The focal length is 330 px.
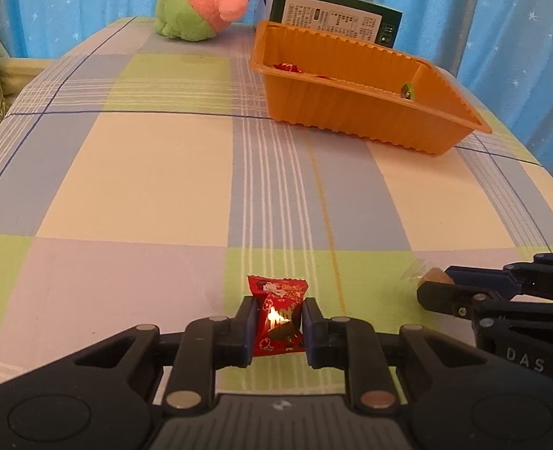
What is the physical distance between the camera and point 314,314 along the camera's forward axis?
123 millimetres

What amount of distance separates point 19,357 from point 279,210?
8.32 inches

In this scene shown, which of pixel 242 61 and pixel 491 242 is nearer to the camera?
pixel 491 242

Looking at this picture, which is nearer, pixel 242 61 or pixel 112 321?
pixel 112 321

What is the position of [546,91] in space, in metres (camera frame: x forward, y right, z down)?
(0.667, 0.787, -0.388)

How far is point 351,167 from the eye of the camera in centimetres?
31.2

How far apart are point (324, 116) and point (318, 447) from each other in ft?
1.026

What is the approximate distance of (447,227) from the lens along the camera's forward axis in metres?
0.282

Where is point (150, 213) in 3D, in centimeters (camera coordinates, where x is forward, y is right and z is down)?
(23.1, -9.2, -0.9)

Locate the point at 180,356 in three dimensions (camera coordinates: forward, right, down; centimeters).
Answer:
(7.7, -2.4, 3.3)

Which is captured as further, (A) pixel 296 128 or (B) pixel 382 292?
(A) pixel 296 128

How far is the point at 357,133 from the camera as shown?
0.339 m

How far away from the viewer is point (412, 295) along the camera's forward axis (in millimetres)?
223

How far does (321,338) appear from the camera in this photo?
0.327ft

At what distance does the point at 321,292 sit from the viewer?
0.700ft

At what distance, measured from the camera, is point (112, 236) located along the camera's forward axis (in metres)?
0.211

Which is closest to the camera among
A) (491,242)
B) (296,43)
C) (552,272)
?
(552,272)

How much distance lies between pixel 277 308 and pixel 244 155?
0.179 m

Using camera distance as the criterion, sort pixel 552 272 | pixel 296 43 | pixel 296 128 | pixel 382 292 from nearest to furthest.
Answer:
pixel 552 272 → pixel 382 292 → pixel 296 128 → pixel 296 43

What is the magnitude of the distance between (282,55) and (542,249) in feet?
1.378

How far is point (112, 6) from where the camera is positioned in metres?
0.740

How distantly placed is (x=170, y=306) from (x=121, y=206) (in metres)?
0.091

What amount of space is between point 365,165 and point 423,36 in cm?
63.9
